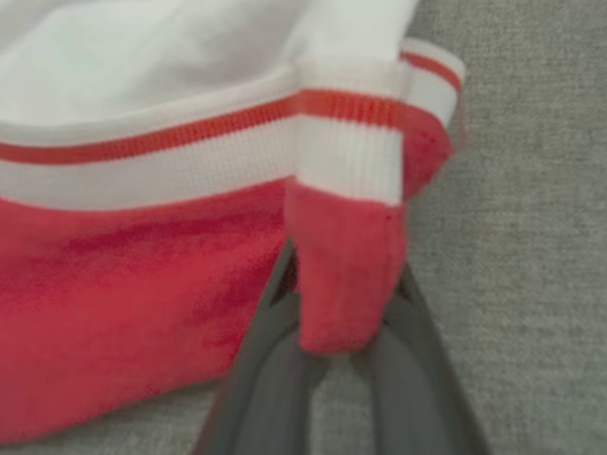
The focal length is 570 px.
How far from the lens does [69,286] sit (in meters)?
0.118

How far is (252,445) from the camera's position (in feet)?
0.212

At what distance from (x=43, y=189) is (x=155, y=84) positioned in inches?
1.26

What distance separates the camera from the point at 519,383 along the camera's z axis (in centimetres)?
10.3

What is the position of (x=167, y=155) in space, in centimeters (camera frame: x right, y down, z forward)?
(-2.5, -1.3, 10.5)

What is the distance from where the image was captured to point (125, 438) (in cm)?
11.6

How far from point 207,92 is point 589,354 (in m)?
0.082

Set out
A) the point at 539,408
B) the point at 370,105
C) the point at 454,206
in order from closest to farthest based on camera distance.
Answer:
the point at 370,105
the point at 539,408
the point at 454,206

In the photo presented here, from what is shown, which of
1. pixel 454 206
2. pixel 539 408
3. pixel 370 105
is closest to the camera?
pixel 370 105

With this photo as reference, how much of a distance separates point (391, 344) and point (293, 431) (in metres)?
0.016

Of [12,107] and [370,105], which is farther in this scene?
[12,107]

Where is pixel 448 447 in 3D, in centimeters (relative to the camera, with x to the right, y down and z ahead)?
(1.6, 2.3, 6.2)

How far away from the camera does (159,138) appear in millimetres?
104

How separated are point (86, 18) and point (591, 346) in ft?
0.395

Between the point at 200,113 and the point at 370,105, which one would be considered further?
the point at 200,113

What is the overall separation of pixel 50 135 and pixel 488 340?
91 millimetres

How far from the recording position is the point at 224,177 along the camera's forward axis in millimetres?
103

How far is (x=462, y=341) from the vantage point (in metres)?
0.108

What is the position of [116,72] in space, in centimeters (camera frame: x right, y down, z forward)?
(-3.6, -3.0, 10.9)

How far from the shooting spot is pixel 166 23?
10.2 centimetres

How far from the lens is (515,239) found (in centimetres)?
11.4
